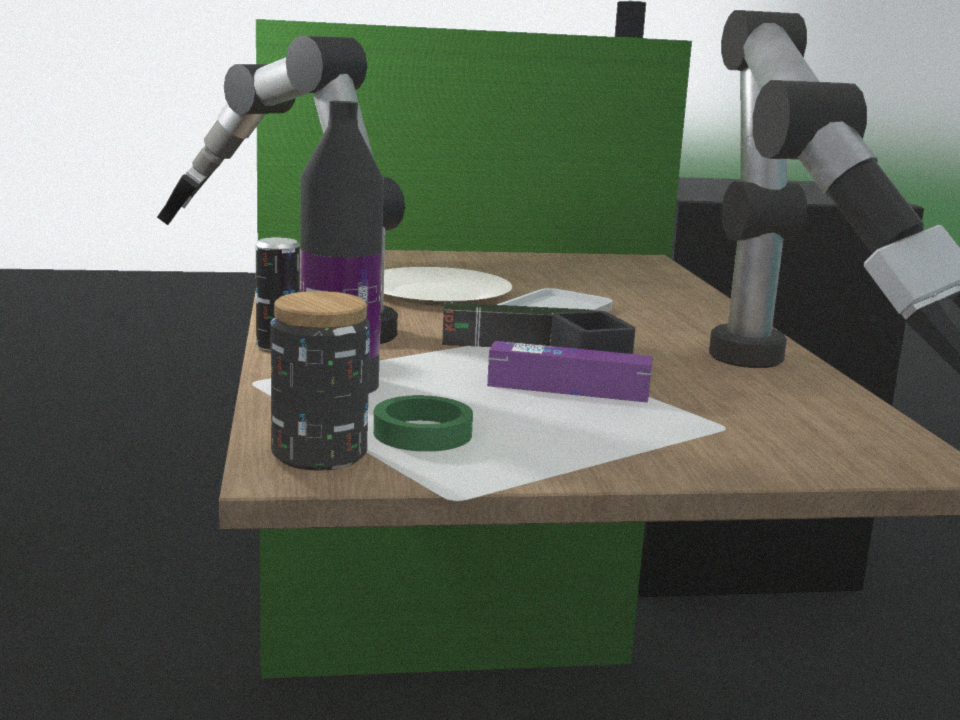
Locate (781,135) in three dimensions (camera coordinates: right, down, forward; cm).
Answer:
(27.7, -20.6, 103.3)

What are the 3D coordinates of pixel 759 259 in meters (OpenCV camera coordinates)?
(0.344, -0.124, 1.388)

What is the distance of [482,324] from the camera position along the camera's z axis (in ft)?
4.705

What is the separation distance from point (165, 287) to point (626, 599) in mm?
3594

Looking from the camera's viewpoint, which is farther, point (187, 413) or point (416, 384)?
point (187, 413)

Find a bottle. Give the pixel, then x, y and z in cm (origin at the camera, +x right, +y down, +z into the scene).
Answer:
(344, 221), at (-14.1, -14.4, 116.9)

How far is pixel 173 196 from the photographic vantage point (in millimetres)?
1612

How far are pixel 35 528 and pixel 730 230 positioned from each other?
82.31 inches

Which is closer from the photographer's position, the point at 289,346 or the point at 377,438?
the point at 289,346

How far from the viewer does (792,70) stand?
3.703 ft

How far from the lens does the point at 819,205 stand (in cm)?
240.9

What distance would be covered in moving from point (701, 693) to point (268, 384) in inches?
53.89

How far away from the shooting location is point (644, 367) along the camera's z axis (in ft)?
4.091

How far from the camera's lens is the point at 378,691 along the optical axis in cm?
220.8

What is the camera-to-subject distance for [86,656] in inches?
89.62

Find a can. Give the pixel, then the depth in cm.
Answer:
[274, 281], 134.3 cm

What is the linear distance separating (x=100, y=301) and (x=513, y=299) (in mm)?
3782

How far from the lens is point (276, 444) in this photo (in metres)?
1.030

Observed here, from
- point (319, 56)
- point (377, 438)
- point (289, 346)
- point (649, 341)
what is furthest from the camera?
point (649, 341)
